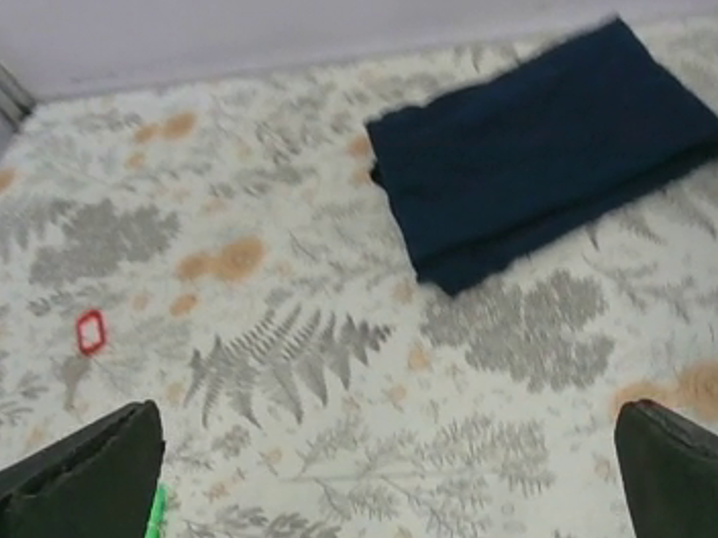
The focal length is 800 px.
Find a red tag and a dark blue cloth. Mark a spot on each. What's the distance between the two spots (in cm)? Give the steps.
Red tag: at (90, 329), depth ≈ 63.9 cm
Dark blue cloth: at (494, 168), depth ≈ 55.9 cm
Difference across the image ≈ 33.4 cm
Depth difference = 63.9 − 55.9 = 8.0 cm
Total distance = √(difference across the image² + depth difference²) = √(33.4² + 8.0²) = 34.3 cm
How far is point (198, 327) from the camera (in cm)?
60.0
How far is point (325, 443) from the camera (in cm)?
50.0
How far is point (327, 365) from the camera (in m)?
0.54
